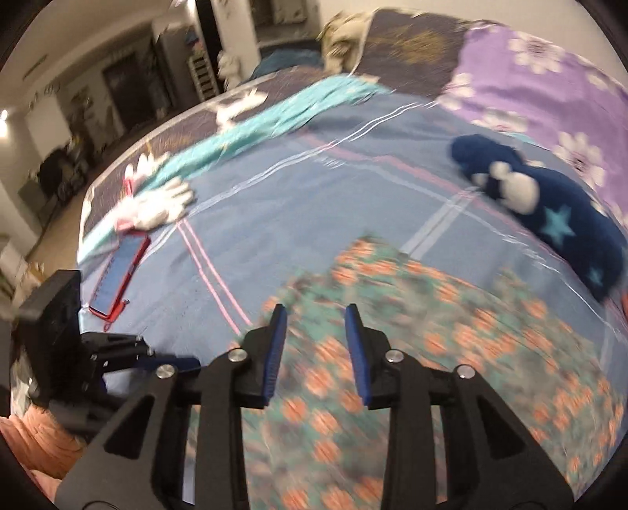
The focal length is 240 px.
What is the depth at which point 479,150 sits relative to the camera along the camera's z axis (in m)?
0.30

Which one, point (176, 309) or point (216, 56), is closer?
point (176, 309)

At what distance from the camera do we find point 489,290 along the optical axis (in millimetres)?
185

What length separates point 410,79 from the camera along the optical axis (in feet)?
2.56

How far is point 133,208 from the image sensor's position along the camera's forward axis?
1.159 feet

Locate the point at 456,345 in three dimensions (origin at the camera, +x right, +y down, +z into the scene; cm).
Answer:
(11.8, 8.1, 16.1)

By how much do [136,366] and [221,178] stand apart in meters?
0.35

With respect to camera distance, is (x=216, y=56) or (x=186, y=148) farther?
(x=216, y=56)

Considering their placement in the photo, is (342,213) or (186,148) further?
(186,148)

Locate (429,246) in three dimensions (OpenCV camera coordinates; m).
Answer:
(0.127, -0.002, 0.240)

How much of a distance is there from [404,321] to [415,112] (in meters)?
0.58

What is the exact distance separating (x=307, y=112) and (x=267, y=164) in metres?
0.22

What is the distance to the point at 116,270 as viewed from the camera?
0.997 feet

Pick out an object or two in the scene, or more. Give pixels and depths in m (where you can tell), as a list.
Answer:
- blanket (294, 204): 0.338 m
- cloth (432, 334): 0.173 m
- red-cased phone (120, 275): 0.296 m
- plush (550, 204)

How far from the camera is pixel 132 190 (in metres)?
0.38

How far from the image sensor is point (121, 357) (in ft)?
0.47

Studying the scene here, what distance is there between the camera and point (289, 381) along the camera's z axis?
0.543 ft

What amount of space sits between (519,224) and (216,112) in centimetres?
78.9
